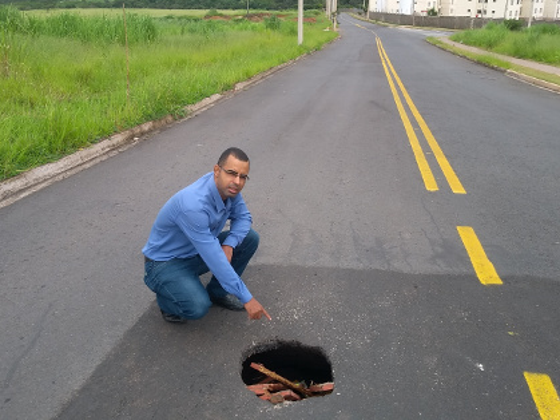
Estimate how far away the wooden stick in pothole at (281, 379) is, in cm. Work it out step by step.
Edges: (250, 363), (311, 394)
True size: about 39.7 cm
Size in pixels = sqrt((311 - 250)^2 + (394 - 363)^2) = 68 px
Focal length: about 480 px
Depth = focal length * true size / size in pixels = 480 * 39.7 / 68 = 280.2 cm
